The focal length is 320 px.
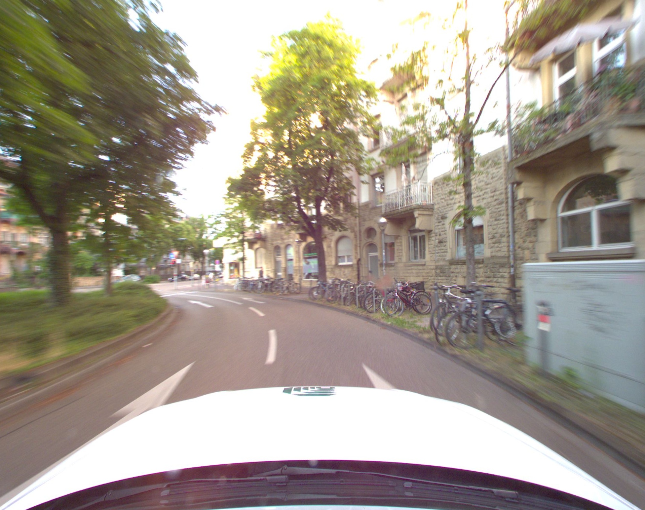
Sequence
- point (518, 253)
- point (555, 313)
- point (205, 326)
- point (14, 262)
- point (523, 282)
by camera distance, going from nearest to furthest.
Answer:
point (555, 313) < point (523, 282) < point (205, 326) < point (518, 253) < point (14, 262)

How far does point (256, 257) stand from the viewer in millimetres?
31482

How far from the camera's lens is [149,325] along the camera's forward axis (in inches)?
323

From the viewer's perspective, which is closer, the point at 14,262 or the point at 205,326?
the point at 205,326

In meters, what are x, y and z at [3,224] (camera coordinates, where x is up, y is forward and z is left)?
(4.07, 40.45, 42.58)

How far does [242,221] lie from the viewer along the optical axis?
89.7 ft

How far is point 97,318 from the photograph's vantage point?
265 inches

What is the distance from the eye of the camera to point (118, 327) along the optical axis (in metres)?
6.92

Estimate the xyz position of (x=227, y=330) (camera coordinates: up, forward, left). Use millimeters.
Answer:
(-2040, 8538, 2617)

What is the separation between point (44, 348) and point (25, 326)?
1340 mm

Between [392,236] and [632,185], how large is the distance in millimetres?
11915

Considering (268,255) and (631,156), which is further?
(268,255)

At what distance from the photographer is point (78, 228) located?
12.4m

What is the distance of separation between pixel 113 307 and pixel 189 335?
10.8 ft

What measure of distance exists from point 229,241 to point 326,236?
28.8ft

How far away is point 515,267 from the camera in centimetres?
1155

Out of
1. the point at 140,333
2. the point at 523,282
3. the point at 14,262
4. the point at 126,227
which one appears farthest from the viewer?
the point at 14,262

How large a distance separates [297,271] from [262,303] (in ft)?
38.6

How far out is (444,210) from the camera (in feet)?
49.3

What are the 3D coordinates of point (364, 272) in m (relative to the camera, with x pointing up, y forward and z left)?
(-1.12, 20.99, -2.64)

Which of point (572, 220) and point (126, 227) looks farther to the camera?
point (126, 227)

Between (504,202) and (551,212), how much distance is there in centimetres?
193

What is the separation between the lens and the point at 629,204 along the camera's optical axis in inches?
309
